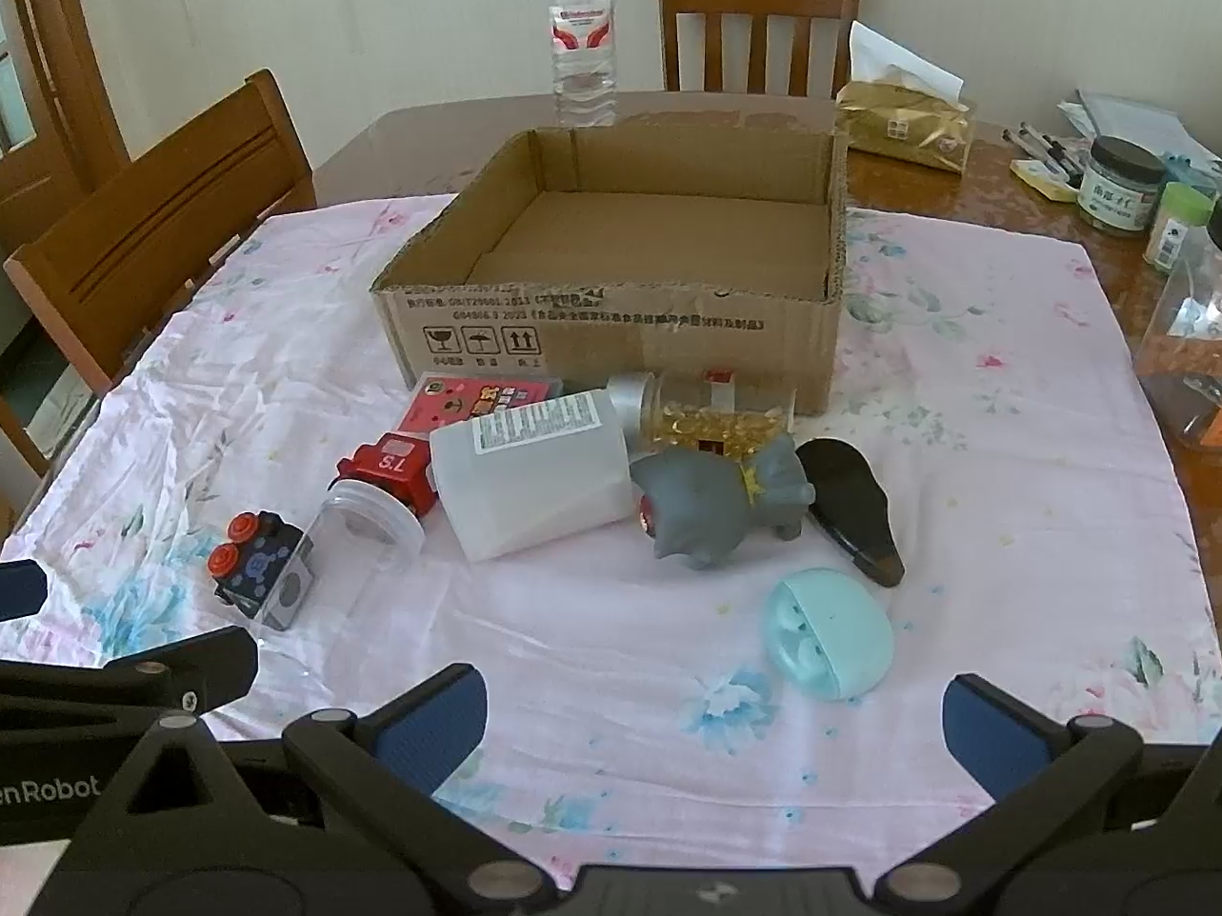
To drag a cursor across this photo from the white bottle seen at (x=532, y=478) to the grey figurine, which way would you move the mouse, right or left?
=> right
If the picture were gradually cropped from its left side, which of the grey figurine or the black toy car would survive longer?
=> the grey figurine
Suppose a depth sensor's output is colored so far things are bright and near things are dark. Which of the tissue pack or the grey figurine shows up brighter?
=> the tissue pack
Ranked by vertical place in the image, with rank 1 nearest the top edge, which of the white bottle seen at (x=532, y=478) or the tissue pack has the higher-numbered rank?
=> the white bottle
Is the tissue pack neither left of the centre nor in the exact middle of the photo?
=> yes
